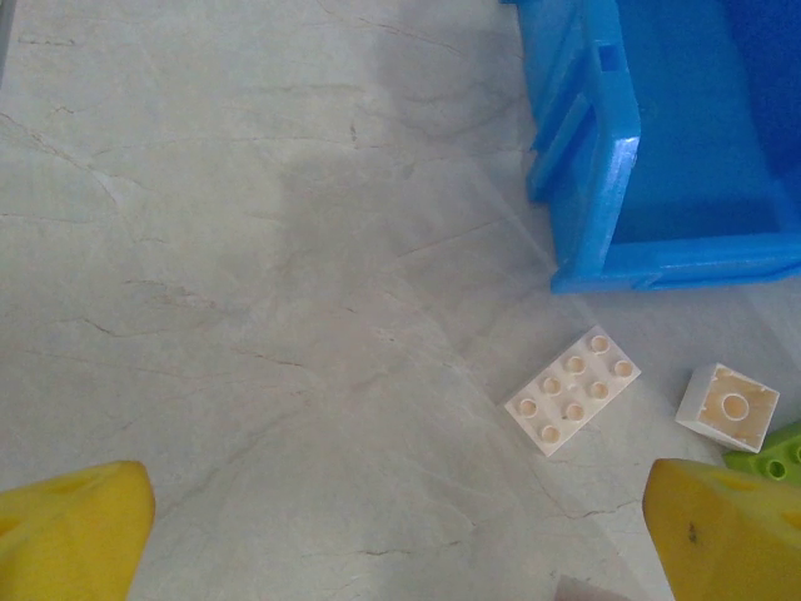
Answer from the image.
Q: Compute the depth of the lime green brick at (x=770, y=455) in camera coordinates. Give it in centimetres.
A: Roughly 23cm.
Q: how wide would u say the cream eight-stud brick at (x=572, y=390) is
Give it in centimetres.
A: Roughly 3cm.
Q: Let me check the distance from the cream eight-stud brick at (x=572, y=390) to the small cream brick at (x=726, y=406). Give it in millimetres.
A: Roughly 73mm.
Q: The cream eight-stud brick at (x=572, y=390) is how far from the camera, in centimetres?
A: Roughly 24cm.
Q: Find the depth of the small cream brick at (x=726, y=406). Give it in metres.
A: Roughly 0.23m.
